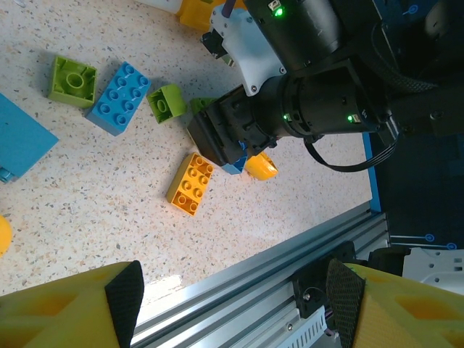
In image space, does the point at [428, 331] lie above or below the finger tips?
below
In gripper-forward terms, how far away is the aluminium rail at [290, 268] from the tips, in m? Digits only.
0.253
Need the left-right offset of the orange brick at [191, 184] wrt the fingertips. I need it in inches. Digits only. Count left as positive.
1.9
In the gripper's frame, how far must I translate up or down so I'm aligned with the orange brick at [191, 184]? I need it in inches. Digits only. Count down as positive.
2.8
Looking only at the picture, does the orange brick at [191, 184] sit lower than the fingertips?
no
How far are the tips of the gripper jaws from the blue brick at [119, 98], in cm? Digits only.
21.7
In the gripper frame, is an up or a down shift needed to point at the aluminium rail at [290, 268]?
down
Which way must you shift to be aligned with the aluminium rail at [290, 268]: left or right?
right
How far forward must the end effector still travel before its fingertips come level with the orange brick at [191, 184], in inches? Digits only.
7.5
